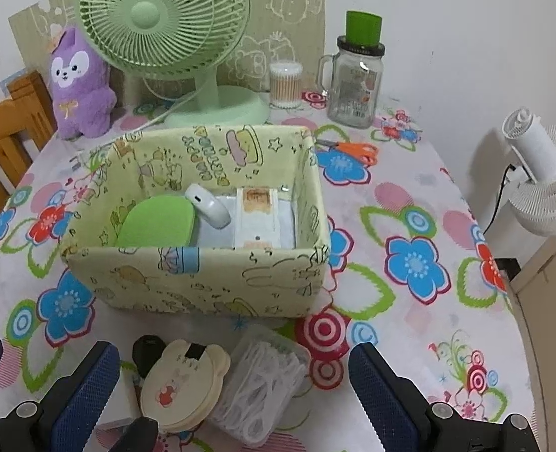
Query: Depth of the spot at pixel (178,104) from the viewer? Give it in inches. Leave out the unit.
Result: 19.3
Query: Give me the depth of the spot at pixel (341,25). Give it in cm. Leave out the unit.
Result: 47.1
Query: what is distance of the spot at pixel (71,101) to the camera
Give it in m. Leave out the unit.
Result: 0.413
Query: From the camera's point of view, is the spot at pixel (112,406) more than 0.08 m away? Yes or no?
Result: Yes
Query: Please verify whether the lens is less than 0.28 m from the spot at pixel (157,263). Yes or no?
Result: Yes
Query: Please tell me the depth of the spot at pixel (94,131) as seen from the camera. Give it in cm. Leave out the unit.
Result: 46.3
